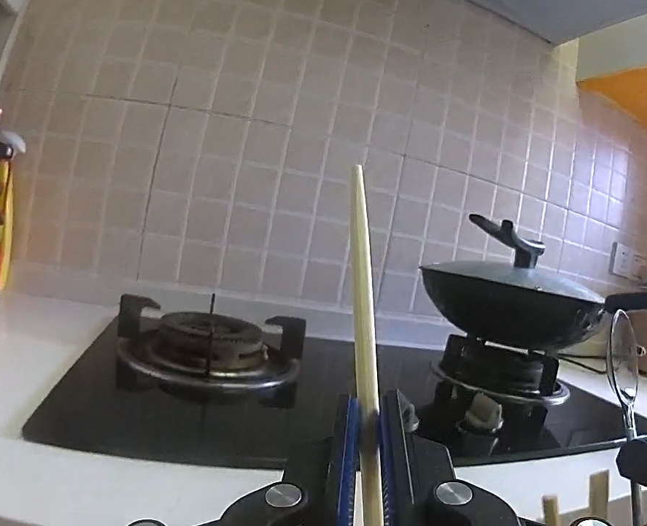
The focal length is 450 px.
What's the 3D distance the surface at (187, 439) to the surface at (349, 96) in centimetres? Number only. 69.2
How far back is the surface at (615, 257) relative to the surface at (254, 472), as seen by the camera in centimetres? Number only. 73.4
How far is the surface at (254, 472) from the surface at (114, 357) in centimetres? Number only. 25.2
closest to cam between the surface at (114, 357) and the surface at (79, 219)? surface at (114, 357)
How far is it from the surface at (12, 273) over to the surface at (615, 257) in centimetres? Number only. 139.6
